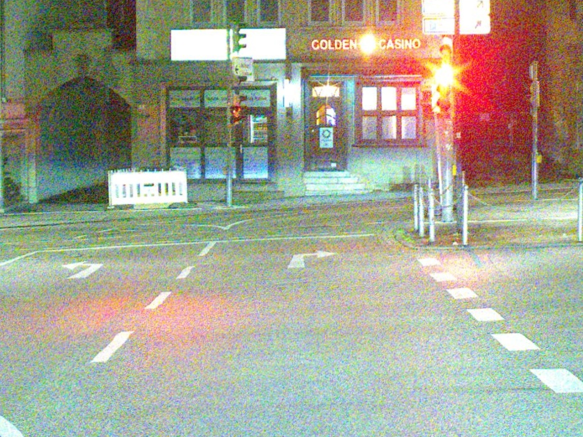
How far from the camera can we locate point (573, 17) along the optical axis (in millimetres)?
69456

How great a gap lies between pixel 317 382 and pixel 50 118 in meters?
50.3

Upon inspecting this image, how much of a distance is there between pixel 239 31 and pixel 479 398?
50.2 metres

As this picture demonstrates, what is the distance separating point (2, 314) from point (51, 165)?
4236 cm

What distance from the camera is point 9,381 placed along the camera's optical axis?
15.4 metres

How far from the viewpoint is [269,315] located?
2113 cm

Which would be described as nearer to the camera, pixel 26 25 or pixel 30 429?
pixel 30 429

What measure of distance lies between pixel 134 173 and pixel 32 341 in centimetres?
4235

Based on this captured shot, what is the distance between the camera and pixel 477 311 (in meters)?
21.2

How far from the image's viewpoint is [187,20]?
63456 mm

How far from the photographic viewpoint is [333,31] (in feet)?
207

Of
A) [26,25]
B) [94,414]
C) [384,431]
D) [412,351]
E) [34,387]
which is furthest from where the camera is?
[26,25]

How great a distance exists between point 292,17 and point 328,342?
46124 mm

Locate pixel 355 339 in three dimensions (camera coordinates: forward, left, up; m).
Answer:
(18.14, -0.54, -1.02)

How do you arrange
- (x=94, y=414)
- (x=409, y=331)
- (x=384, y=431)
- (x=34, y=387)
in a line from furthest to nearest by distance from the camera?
(x=409, y=331) → (x=34, y=387) → (x=94, y=414) → (x=384, y=431)

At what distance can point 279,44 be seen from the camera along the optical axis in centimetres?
6307

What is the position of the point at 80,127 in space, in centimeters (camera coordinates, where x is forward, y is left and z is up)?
(6725, 663, 284)

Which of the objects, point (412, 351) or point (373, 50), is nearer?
point (412, 351)

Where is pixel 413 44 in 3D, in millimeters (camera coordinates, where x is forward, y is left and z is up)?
(62881, -3588, 5100)

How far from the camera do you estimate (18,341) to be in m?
18.9

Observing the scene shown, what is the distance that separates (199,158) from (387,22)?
6884mm

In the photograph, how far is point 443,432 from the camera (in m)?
12.0
